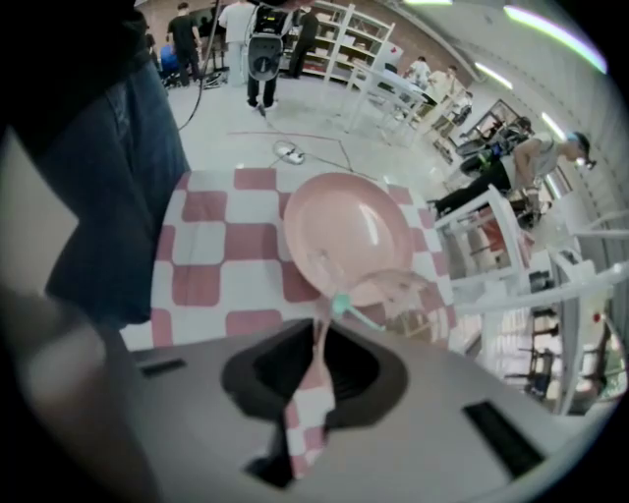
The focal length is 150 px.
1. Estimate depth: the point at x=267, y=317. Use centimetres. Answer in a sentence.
The z-distance from the camera to the point at x=267, y=317 is 19 centimetres.
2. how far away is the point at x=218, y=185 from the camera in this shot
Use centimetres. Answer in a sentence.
The point at x=218, y=185 lies at roughly 24 centimetres from the camera.
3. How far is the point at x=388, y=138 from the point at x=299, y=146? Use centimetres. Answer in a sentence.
Taking depth into account, the point at x=388, y=138 and the point at x=299, y=146 are 155 centimetres apart.
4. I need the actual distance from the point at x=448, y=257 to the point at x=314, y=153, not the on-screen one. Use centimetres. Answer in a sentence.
The vector from the point at x=448, y=257 to the point at x=314, y=153 has a length of 175 centimetres.
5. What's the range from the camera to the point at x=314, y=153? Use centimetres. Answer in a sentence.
The scene depth at the point at x=314, y=153 is 128 centimetres.
